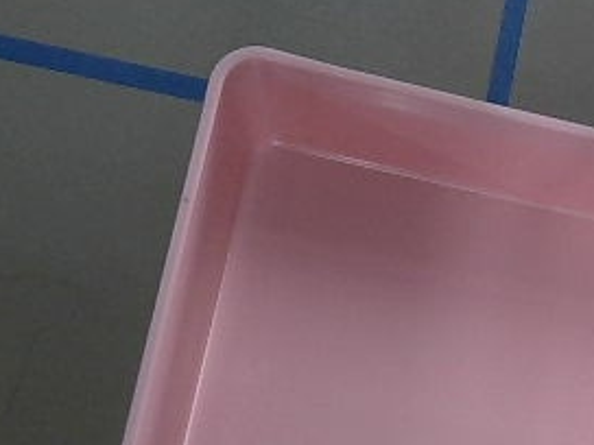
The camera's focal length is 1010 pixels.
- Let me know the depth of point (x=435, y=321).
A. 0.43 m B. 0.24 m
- A
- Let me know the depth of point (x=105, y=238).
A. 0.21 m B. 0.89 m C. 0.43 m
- C
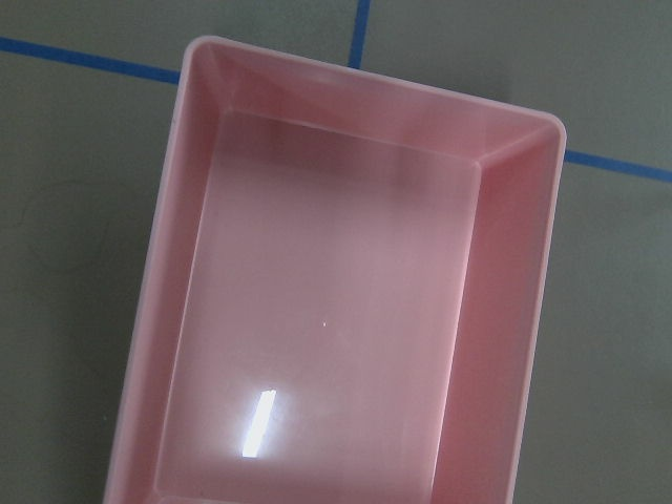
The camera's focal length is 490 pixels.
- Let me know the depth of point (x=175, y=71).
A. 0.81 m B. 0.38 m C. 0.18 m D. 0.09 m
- B
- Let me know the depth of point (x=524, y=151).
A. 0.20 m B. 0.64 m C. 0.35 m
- C
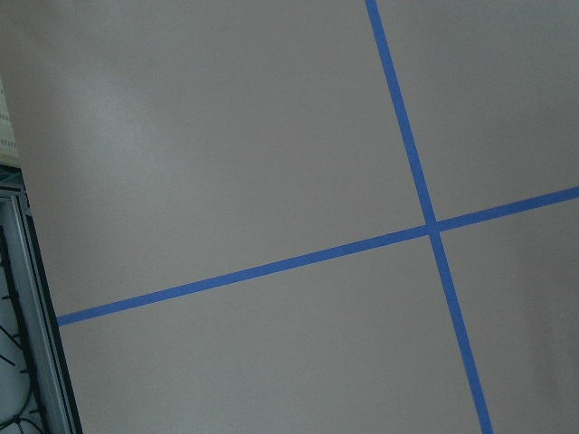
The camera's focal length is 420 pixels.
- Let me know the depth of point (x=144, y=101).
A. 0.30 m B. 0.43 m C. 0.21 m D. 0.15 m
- B
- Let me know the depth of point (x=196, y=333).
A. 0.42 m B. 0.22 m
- A
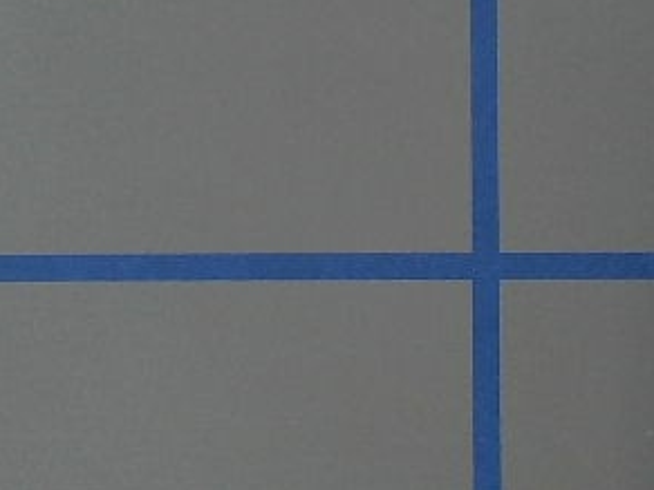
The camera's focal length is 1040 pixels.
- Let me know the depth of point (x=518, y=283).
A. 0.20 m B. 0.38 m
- B
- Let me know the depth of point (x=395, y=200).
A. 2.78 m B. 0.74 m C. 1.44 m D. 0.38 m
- D
